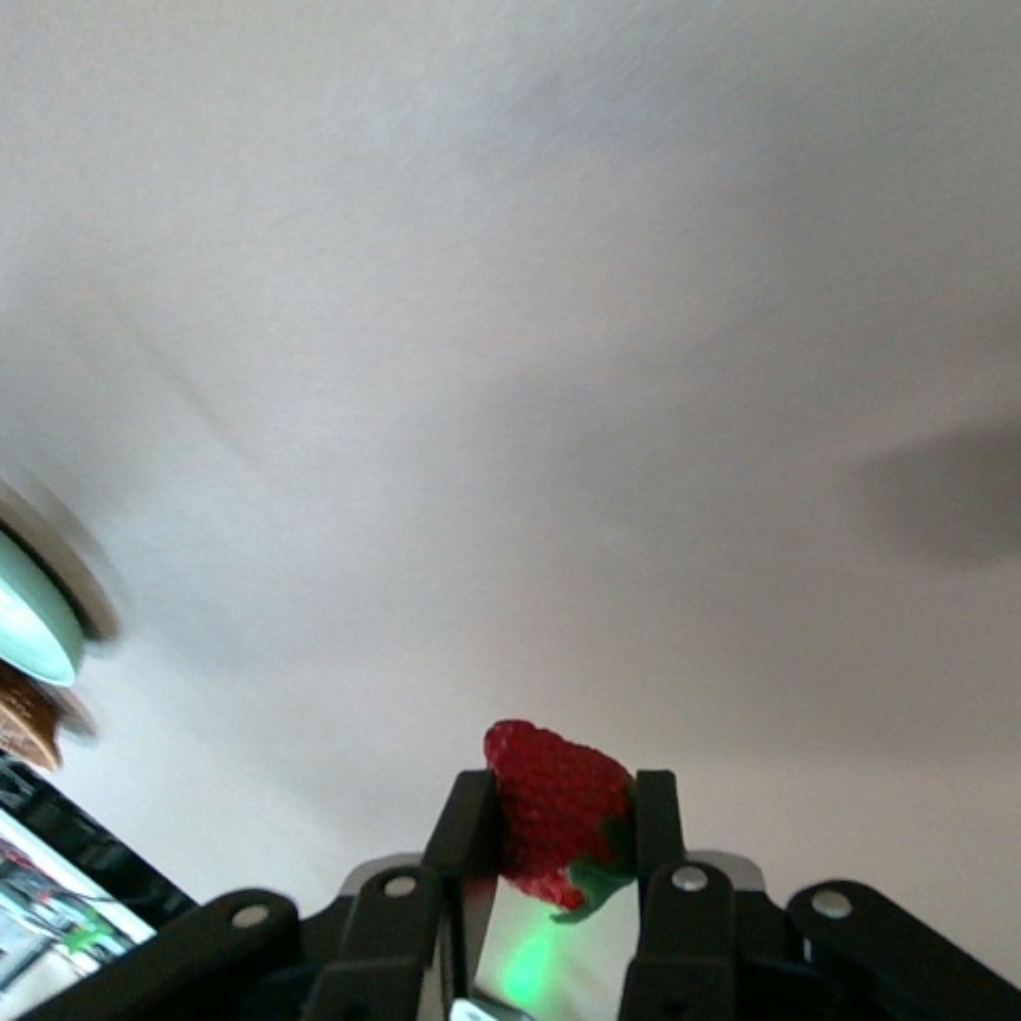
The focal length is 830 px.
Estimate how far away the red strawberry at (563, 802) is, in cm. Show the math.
Real size: about 3.4 cm
Edge pixels: (553, 732), (580, 918)
Size in the image = sqrt((580 - 553)^2 + (918 - 732)^2) = 188 px
Distance from the camera = focal length * real size / size in the image = 830 * 3.4 / 188 = 15.0 cm
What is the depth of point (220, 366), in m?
0.307
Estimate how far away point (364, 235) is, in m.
0.233
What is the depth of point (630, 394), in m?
0.227
